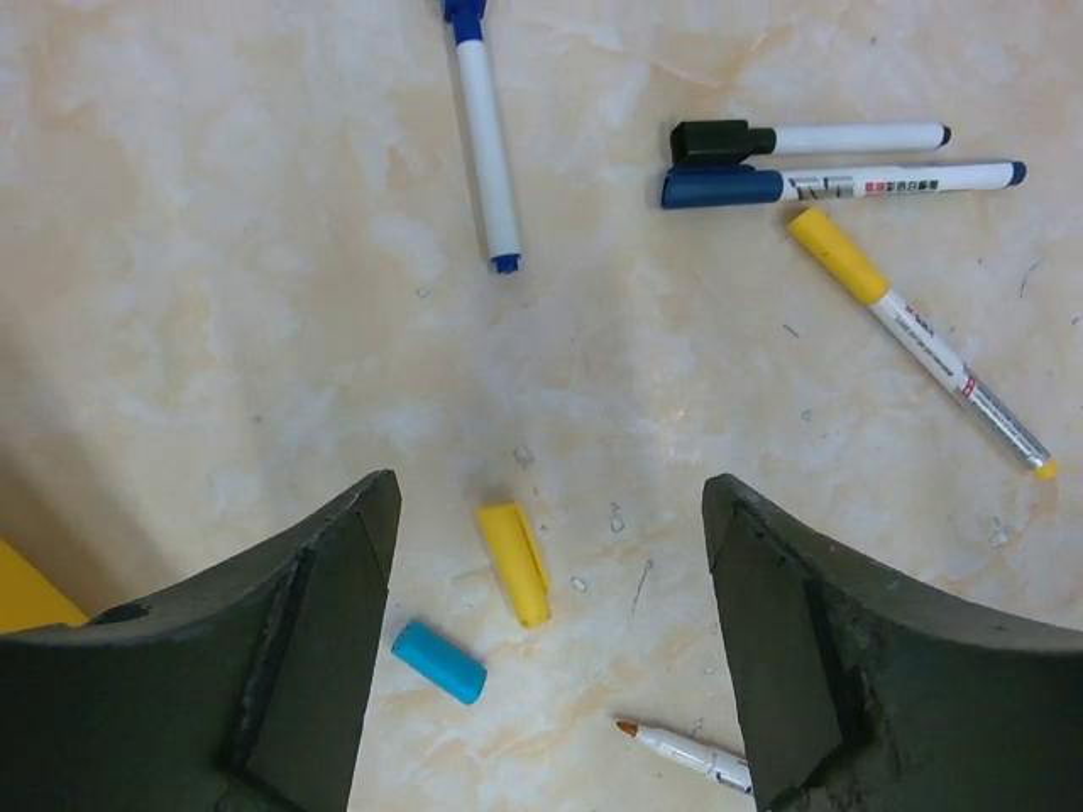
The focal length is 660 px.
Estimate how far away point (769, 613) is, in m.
0.105
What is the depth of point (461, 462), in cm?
21.4
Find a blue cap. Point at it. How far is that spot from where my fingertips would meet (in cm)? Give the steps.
Where the fingertips would meet: pixel (554, 492), depth ≈ 14.9 cm
Blue cap: pixel (418, 647), depth ≈ 20.3 cm
Forward = object depth - fingertip depth = 20.3 - 14.9 = 5.4 cm
Right of the fingertips ≈ -4.2 cm
Down from the fingertips ≈ 5.5 cm
Straight-line distance = √(forward² + right² + down²) = √(5.4² + (-4.2)² + 5.5²) = 8.8 cm
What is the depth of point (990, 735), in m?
0.055
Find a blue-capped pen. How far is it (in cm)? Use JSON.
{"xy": [498, 181], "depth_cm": 20.5}
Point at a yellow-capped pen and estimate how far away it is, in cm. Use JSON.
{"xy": [814, 229], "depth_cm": 22.4}
